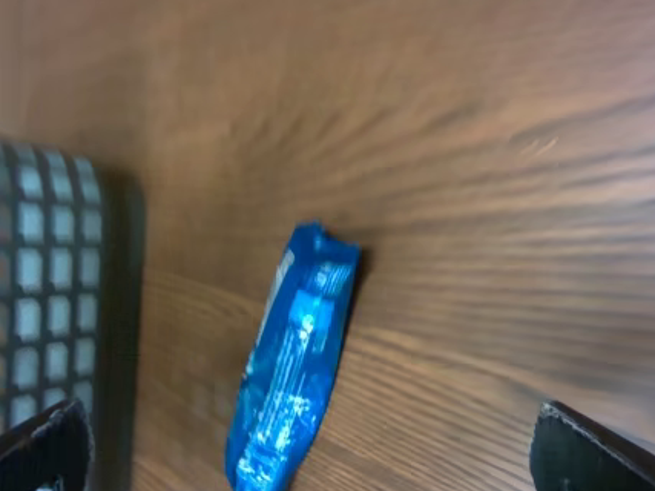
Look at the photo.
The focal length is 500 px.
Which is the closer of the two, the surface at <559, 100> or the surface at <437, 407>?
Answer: The surface at <559, 100>
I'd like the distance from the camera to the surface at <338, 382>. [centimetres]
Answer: Approx. 29 cm
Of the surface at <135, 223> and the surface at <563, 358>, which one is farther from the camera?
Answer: The surface at <135, 223>
